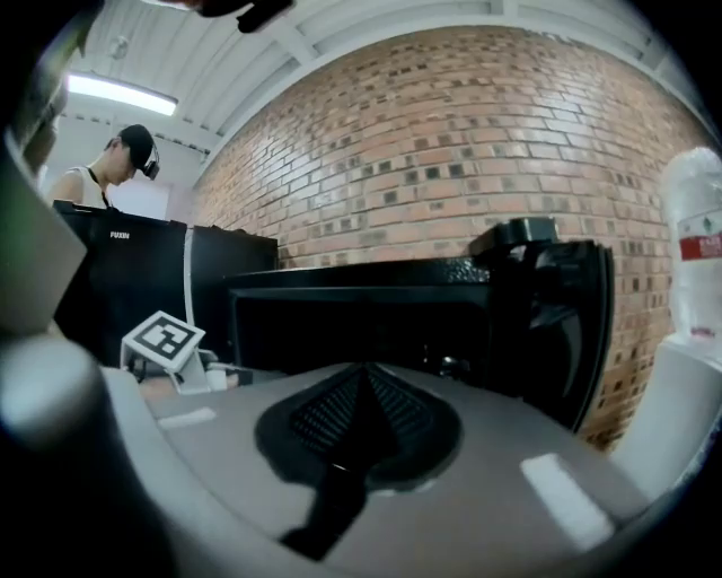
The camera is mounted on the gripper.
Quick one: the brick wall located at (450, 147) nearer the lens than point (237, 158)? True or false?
true

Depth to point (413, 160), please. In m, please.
about 0.460 m

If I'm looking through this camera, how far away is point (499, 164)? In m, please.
about 0.356 m

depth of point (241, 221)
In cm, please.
about 85.9 cm

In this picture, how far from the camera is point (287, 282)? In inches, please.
about 6.9 in

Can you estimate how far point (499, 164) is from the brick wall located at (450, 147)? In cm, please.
about 15.5 cm

